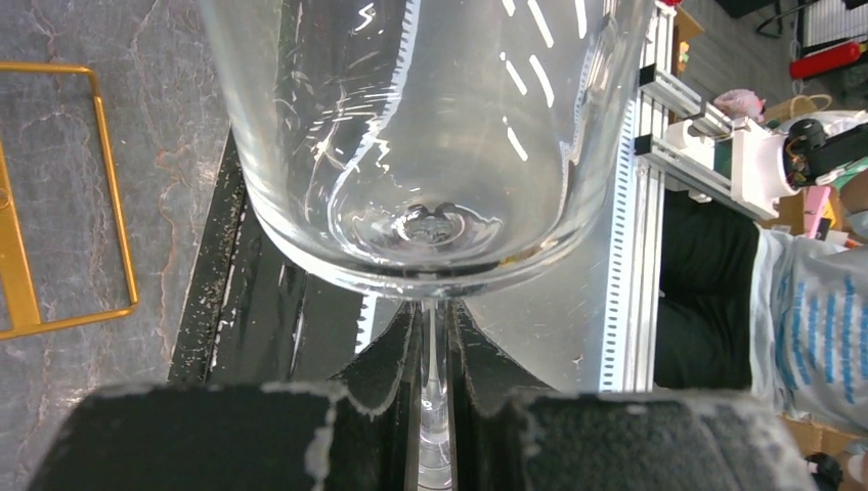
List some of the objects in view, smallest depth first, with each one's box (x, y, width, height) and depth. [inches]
1. gold metal frame: [0, 61, 138, 279]; 9.5 in
2. pink plastic bag: [713, 89, 53, 34]; 98.3 in
3. red fire extinguisher: [789, 41, 79, 39]; 127.6 in

